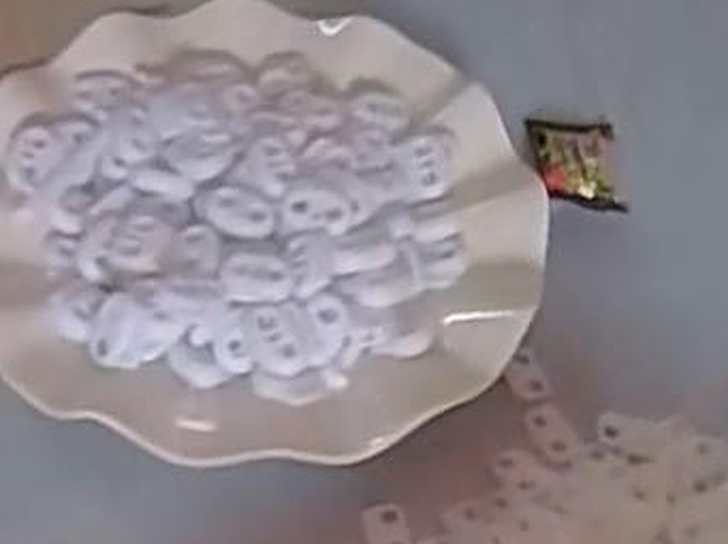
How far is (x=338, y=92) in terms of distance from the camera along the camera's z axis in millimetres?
431

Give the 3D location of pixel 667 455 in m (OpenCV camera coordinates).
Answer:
(0.087, 0.053, 0.380)

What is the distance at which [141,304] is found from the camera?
366 mm

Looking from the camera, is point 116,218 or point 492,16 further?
point 492,16

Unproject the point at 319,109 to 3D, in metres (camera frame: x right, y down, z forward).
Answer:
(-0.015, -0.053, 0.420)

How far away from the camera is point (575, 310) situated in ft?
1.351

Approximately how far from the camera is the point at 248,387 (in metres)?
0.368

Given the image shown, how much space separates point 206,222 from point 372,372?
0.068 meters

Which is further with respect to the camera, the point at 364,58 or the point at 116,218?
the point at 364,58

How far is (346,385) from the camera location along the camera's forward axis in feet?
1.212

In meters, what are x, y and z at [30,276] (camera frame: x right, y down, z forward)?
(-0.100, 0.001, 0.378)

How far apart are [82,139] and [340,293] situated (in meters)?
0.101

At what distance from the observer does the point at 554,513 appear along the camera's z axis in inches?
14.36

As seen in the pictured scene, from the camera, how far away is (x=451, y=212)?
41.1cm

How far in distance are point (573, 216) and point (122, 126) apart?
15.3cm

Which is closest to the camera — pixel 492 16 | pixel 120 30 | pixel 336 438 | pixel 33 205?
pixel 336 438

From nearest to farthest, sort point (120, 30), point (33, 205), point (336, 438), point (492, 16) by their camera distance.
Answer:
point (336, 438) → point (33, 205) → point (120, 30) → point (492, 16)

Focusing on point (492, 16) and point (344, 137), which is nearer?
point (344, 137)

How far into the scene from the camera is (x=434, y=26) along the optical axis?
50.9 cm

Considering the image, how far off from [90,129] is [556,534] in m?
0.191

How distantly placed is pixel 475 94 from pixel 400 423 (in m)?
0.131

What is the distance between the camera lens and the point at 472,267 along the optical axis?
0.400m

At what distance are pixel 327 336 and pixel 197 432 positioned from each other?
4.8cm
